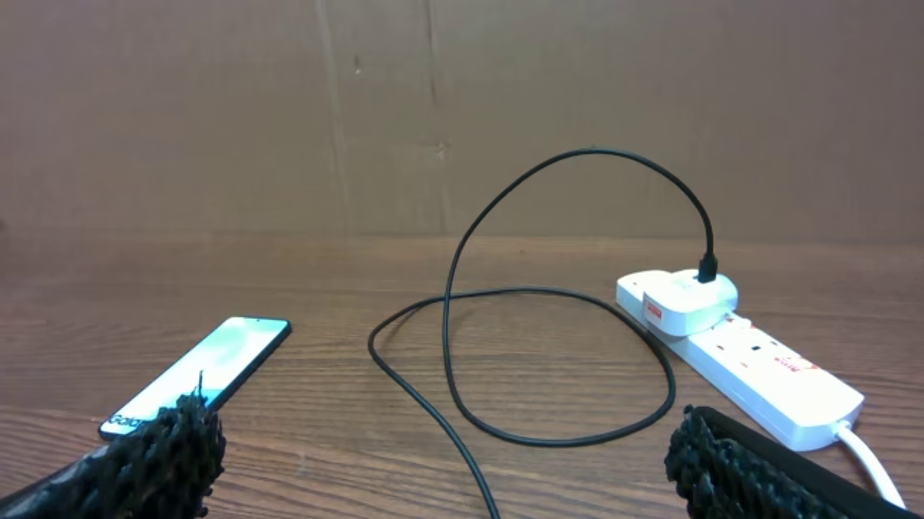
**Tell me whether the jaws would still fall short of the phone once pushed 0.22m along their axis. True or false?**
True.

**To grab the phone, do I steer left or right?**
left

